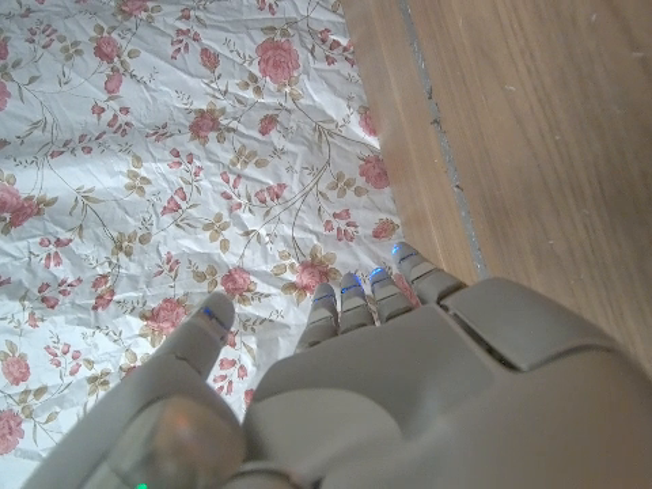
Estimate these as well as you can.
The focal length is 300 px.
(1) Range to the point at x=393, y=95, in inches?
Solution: Maybe 15 inches.
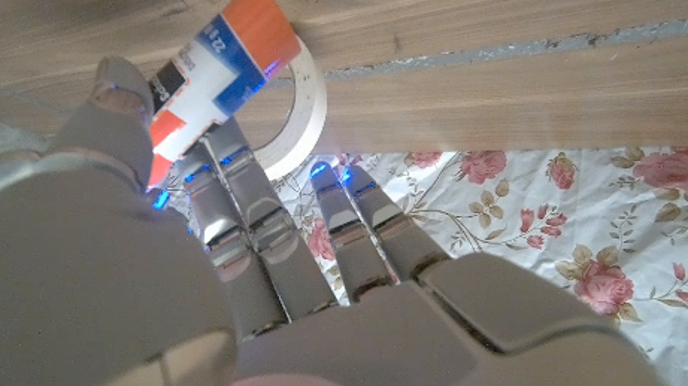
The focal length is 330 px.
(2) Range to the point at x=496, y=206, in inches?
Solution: Maybe 20 inches.
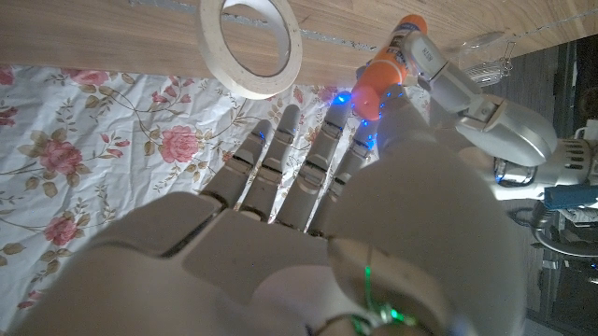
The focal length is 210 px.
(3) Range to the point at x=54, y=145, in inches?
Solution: Maybe 15 inches.
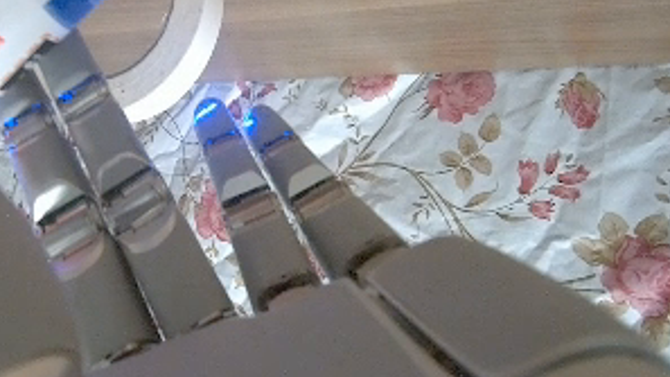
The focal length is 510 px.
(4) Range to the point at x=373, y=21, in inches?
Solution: Maybe 17 inches.
